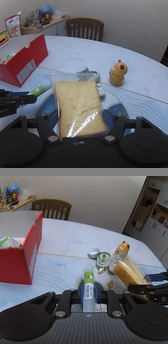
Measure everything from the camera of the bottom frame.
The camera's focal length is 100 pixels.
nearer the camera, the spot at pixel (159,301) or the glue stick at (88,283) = spot at pixel (159,301)
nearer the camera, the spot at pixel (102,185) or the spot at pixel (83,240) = spot at pixel (83,240)
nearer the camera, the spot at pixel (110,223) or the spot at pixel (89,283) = spot at pixel (89,283)
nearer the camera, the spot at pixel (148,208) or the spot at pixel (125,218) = spot at pixel (125,218)
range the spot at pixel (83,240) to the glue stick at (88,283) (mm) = 289
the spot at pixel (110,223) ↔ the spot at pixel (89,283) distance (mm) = 1287
